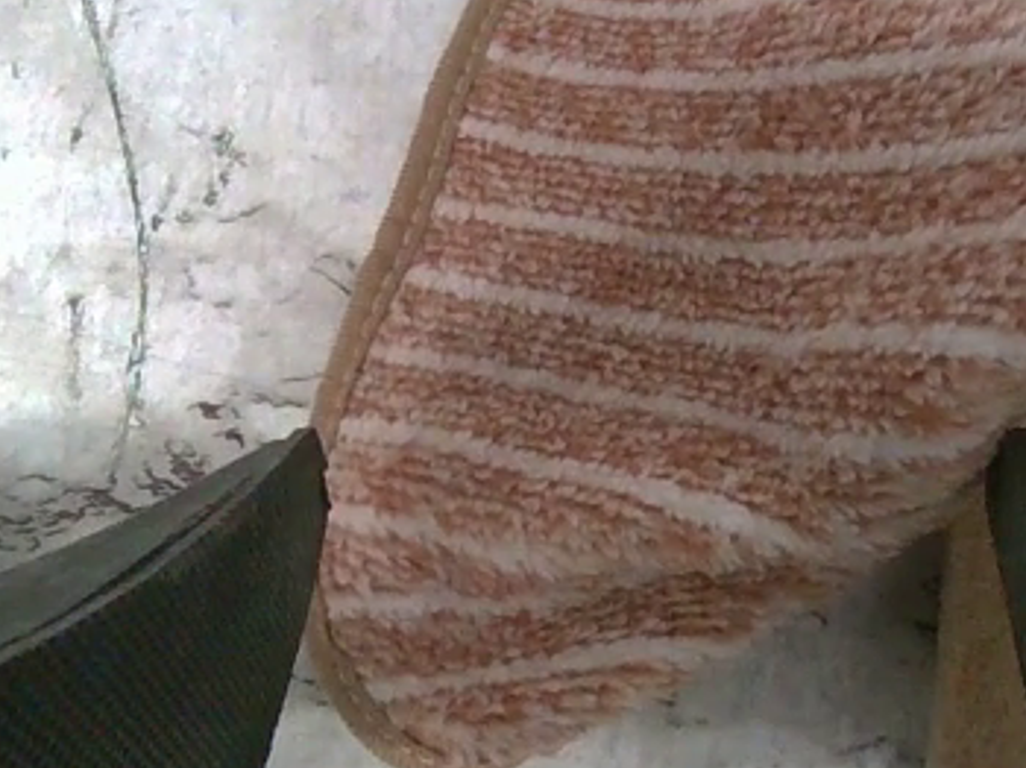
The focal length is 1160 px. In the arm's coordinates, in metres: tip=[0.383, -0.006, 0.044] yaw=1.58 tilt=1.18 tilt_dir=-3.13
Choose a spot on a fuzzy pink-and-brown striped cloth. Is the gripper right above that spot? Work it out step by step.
Fuzzy pink-and-brown striped cloth: pixel (907, 33)
Spot straight below the gripper: (634, 480)
Gap right in the image ~ 0.037 m
Gap up in the image ~ 0.057 m
Image right, in the arm's axes = (cos(yaw), sin(yaw)) = (cos(1.58), sin(1.58)) = (-0.009, 1.000)
Image up, in the arm's axes = (-sin(yaw), cos(yaw)) = (-1.000, -0.009)
Move = gap right * image right + gap up * image up = 0.037 * (-0.009, 1.000) + 0.057 * (-1.000, -0.009) = (-0.057, 0.036) m
Goal = tip + move = (0.383, -0.006) + (-0.057, 0.036) = (0.326, 0.030) m
Distance to move = sqrt((-0.057)**2 + 0.036**2) = 0.067 m
Lined up (within 0.02 m)? 0.067 >= 0.02, so no
